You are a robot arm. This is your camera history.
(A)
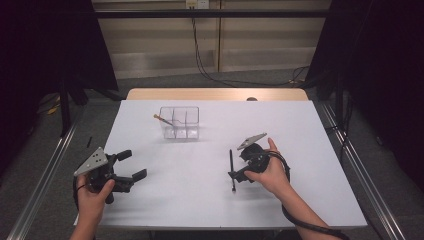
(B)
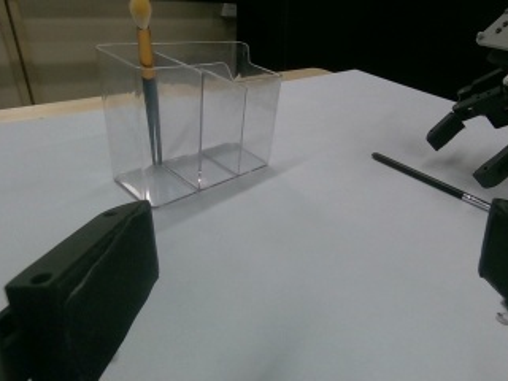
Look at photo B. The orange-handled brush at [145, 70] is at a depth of 8.0 inches.
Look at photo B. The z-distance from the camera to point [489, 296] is 8.4 inches.
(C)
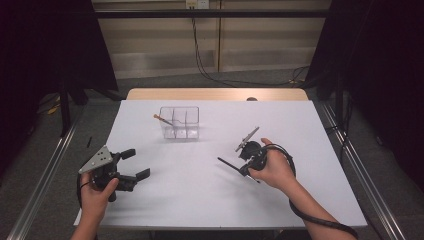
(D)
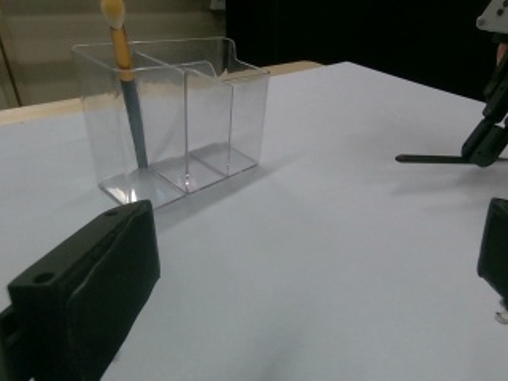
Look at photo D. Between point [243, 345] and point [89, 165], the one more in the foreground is point [243, 345].
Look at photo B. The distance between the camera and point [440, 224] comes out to 10.9 inches.
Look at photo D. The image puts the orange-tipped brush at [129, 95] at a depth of 7.9 inches.
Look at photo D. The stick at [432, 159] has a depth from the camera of 12.6 inches.
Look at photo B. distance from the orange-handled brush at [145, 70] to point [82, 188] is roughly 4.6 inches
